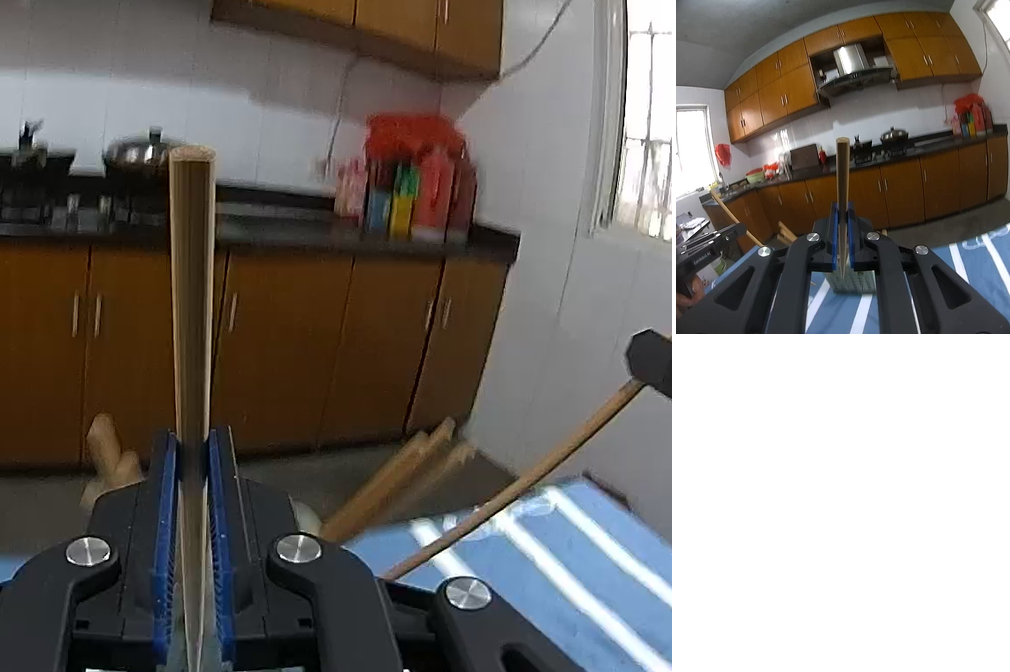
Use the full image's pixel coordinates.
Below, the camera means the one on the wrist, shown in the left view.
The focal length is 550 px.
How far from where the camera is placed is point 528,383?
2026 millimetres

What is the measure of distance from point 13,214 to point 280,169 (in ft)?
3.56

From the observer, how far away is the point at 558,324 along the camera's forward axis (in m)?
1.90

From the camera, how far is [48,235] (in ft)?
3.88

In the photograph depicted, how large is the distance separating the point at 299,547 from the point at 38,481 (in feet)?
5.29

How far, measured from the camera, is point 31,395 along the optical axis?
129.7cm

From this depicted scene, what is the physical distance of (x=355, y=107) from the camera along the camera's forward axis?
2.14 meters

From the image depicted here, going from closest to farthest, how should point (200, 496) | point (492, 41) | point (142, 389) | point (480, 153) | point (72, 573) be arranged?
point (72, 573)
point (200, 496)
point (142, 389)
point (492, 41)
point (480, 153)

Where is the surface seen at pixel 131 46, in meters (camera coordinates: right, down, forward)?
(-0.658, -1.007, 1.603)

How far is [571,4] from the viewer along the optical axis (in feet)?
5.47

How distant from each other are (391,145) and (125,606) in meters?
2.20

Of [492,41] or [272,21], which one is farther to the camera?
[492,41]

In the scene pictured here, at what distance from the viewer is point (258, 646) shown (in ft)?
0.22

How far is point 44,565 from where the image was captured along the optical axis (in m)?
0.07

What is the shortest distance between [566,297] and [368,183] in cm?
90.1

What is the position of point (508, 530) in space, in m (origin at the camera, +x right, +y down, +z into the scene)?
(0.235, 0.247, 0.654)

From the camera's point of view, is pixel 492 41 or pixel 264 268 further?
pixel 492 41
